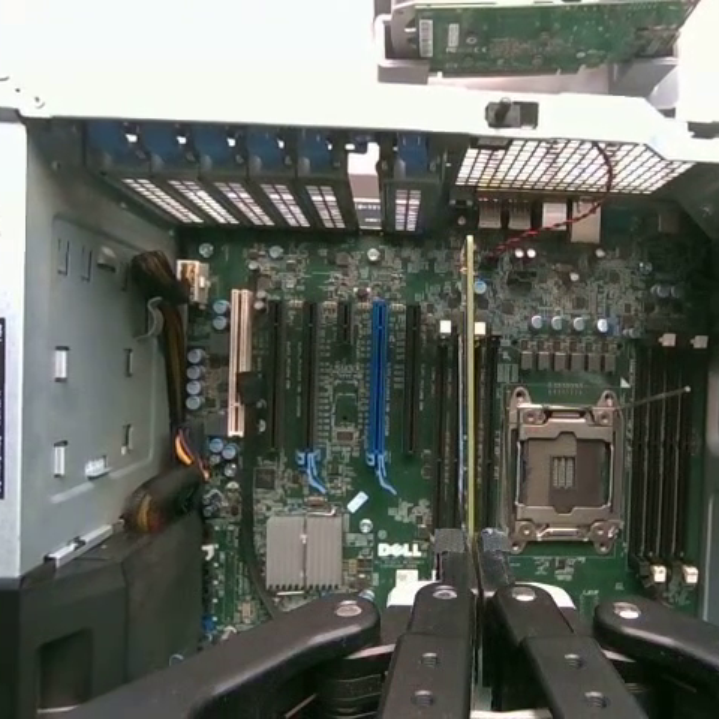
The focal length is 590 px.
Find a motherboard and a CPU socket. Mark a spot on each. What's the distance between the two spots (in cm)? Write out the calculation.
Motherboard: at (334, 358), depth ≈ 36.0 cm
CPU socket: at (563, 448), depth ≈ 36.6 cm
Gap in the image plane ≈ 15.2 cm
Depth gap = 36.6 - 36.0 = 0.6 cm
Distance = √(gap in the image plane² + depth gap²) = √(15.2² + 0.6²) = 15.2 cm
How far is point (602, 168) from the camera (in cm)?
29.5
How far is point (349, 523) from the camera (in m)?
0.361
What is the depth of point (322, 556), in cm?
35.3
